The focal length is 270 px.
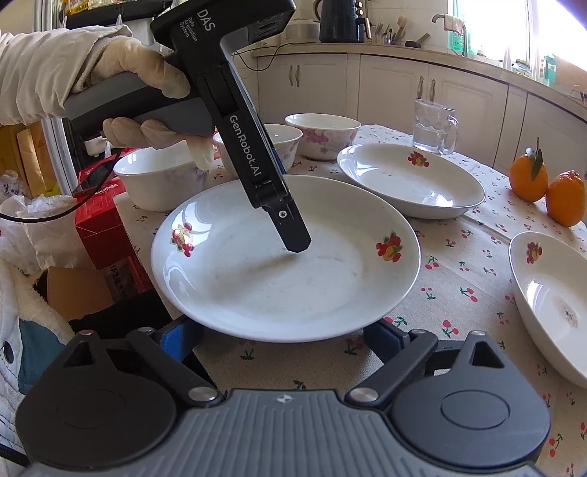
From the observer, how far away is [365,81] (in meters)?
1.151

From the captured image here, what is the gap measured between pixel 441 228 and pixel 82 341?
11.51 inches

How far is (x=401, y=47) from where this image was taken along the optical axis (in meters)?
0.885

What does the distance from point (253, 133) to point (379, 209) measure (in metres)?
0.100

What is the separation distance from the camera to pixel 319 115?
40.8 cm

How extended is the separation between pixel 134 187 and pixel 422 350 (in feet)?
0.854

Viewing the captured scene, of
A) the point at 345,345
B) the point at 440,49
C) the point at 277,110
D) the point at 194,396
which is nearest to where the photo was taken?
the point at 194,396

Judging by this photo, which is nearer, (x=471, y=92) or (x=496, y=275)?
(x=496, y=275)

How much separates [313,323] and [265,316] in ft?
0.086

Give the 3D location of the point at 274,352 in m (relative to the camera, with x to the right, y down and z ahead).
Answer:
(-0.005, 0.055, 0.144)

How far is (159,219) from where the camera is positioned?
255 millimetres

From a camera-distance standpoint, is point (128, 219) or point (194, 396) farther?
point (128, 219)

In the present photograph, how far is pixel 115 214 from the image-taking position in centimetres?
34.7

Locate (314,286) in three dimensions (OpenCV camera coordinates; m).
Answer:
(0.018, 0.020, 0.159)

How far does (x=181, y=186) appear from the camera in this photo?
24.3cm

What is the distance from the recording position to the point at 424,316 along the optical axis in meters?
0.162

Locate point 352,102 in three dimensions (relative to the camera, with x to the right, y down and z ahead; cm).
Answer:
(36.4, -80.3, 127.9)

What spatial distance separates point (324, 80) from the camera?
1.325 meters

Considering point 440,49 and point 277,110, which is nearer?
point 440,49

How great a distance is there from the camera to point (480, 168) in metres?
0.405

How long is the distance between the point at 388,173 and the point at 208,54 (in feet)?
0.946

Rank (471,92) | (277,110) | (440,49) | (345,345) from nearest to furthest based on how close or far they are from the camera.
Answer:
(345,345) < (471,92) < (440,49) < (277,110)

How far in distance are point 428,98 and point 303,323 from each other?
1264 millimetres
